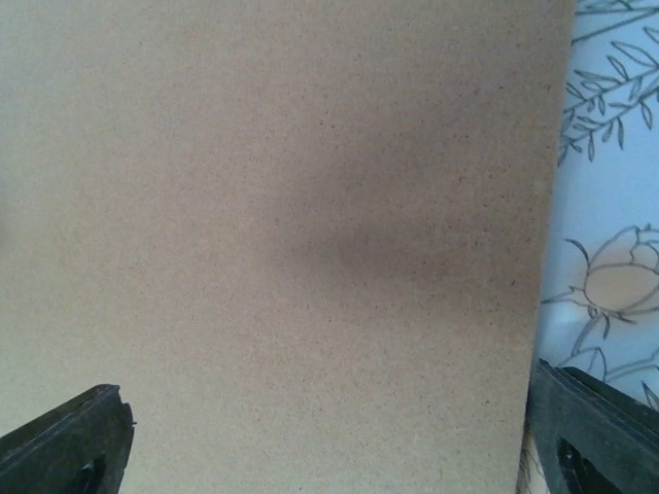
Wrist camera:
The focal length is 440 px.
**Question:** Can you tell how far pixel (281, 270) is from the camera?
a: 13.1 centimetres b: 6.2 centimetres c: 27.6 centimetres
**Answer:** a

**Question:** How do pixel (370, 75) and pixel (80, 131) compare, which is closer to the camera?
a: pixel (80, 131) b: pixel (370, 75)
**Answer:** b

**Question:** Estimate how far from the lens pixel (263, 80) is.
a: 7.3 centimetres b: 13.2 centimetres
**Answer:** b

**Question:** From where the camera stands, is pixel (586, 172) or pixel (144, 78) closer?
a: pixel (586, 172) b: pixel (144, 78)
**Answer:** a

**Question:** Now find how far pixel (467, 40) is from pixel (281, 270).
a: 16.8 centimetres b: 7.7 centimetres
**Answer:** b

**Question:** What's the camera depth reading for pixel (467, 40)?
a: 21.9 centimetres b: 10.2 centimetres c: 2.2 centimetres d: 4.8 centimetres
**Answer:** b

